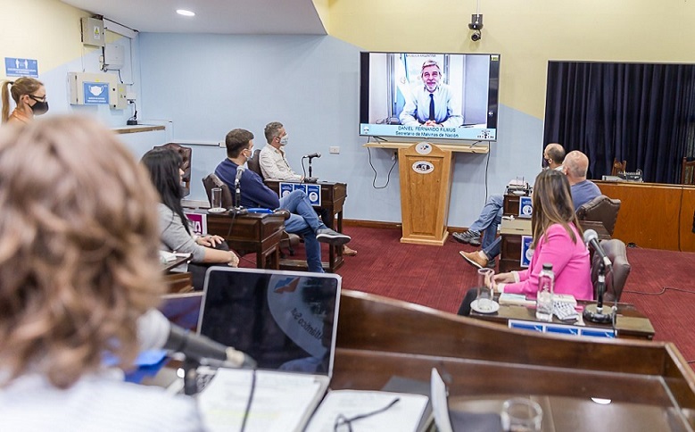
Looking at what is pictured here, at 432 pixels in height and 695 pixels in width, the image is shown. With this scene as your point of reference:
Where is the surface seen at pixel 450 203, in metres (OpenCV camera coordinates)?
(1.12, -0.14, 6.89)

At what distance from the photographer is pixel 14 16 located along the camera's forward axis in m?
5.76

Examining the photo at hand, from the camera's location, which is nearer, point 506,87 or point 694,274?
point 694,274

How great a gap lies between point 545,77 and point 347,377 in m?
5.70

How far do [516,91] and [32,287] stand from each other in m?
6.39

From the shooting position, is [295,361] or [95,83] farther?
[95,83]

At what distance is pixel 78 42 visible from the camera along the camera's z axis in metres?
6.56

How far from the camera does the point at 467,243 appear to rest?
613 centimetres

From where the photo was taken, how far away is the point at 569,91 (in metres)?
7.85

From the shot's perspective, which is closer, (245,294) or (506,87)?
(245,294)

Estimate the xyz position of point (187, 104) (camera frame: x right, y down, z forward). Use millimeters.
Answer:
(-1868, -1299, 7457)

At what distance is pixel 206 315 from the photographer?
146 centimetres

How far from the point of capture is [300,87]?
7094 mm

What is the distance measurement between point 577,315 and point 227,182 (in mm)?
3254

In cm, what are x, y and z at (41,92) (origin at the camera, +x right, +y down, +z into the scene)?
(-210, -85, 438)

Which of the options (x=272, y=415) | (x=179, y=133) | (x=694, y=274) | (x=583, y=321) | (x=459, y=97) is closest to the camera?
(x=272, y=415)

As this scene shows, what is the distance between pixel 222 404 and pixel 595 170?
778cm

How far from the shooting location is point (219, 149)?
24.3 feet

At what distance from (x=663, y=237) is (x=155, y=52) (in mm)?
5813

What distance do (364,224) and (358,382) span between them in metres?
5.85

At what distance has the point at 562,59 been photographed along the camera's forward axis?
635 cm

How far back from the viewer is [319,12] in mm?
6477

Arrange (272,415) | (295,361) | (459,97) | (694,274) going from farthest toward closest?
1. (459,97)
2. (694,274)
3. (295,361)
4. (272,415)
